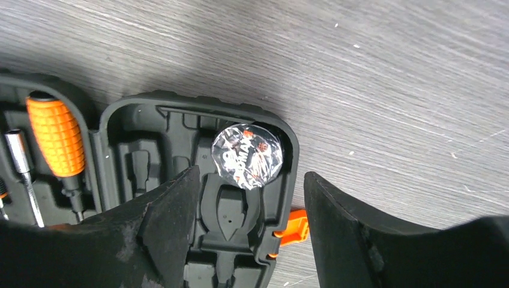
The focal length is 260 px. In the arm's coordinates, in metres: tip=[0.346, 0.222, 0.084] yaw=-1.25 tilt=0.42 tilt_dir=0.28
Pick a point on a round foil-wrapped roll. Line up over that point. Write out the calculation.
Round foil-wrapped roll: pixel (246, 146)
Spot straight below the gripper: (250, 141)
Gap right in the picture: about -0.003 m
Gap up in the picture: about -0.004 m
Picture right, in the arm's axes = (cos(yaw), sin(yaw)) = (cos(-1.25), sin(-1.25)) = (0.315, -0.949)
Picture up, in the arm's axes = (-sin(yaw), cos(yaw)) = (0.949, 0.315)
Move = gap right * picture right + gap up * picture up = -0.003 * (0.315, -0.949) + (-0.004) * (0.949, 0.315) = (-0.005, 0.002) m
Target = tip + move = (0.346, 0.222) + (-0.005, 0.002) = (0.341, 0.224) m
Length of the move = sqrt((-0.005)^2 + 0.002^2) = 0.005 m
Lined up before the move (within 0.02 m)? 0.005 < 0.02, so yes
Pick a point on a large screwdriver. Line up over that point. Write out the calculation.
Large screwdriver: pixel (53, 122)
Spot straight below the gripper: (250, 141)
Gap right in the picture: about -0.134 m
Gap up in the picture: about 0.016 m
Picture right, in the arm's axes = (cos(yaw), sin(yaw)) = (cos(-1.25), sin(-1.25)) = (0.315, -0.949)
Picture up, in the arm's axes = (-sin(yaw), cos(yaw)) = (0.949, 0.315)
Move = gap right * picture right + gap up * picture up = -0.134 * (0.315, -0.949) + 0.016 * (0.949, 0.315) = (-0.027, 0.132) m
Target = tip + move = (0.346, 0.222) + (-0.027, 0.132) = (0.319, 0.354) m
Length of the move = sqrt((-0.027)^2 + 0.132^2) = 0.135 m
Lined up before the move (within 0.02 m)? 0.135 >= 0.02, so no
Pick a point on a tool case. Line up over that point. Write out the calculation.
Tool case: pixel (149, 137)
Spot straight below the gripper: (250, 141)
Gap right in the picture: about -0.079 m
Gap up in the picture: about -0.004 m
Picture right, in the arm's axes = (cos(yaw), sin(yaw)) = (cos(-1.25), sin(-1.25)) = (0.315, -0.949)
Picture up, in the arm's axes = (-sin(yaw), cos(yaw)) = (0.949, 0.315)
Move = gap right * picture right + gap up * picture up = -0.079 * (0.315, -0.949) + (-0.004) * (0.949, 0.315) = (-0.029, 0.074) m
Target = tip + move = (0.346, 0.222) + (-0.029, 0.074) = (0.317, 0.296) m
Length of the move = sqrt((-0.029)^2 + 0.074^2) = 0.079 m
Lined up before the move (within 0.02 m)? 0.079 >= 0.02, so no
